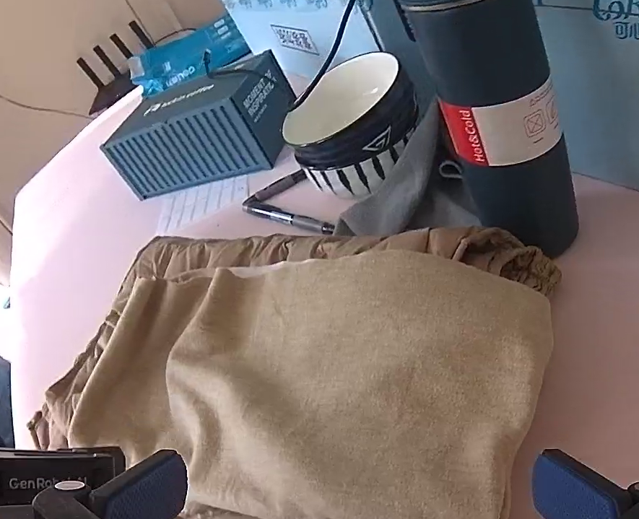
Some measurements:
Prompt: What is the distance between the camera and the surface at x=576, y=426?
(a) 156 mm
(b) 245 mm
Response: b

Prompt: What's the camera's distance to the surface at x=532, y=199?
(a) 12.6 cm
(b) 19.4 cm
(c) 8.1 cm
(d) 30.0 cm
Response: d

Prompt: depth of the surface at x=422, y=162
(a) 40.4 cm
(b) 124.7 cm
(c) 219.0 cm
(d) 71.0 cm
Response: a

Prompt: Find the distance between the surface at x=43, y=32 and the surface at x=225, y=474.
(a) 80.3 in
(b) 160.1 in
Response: a

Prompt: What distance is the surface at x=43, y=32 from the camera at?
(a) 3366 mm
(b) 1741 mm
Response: b

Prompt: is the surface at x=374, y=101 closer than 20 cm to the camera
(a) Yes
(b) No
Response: b

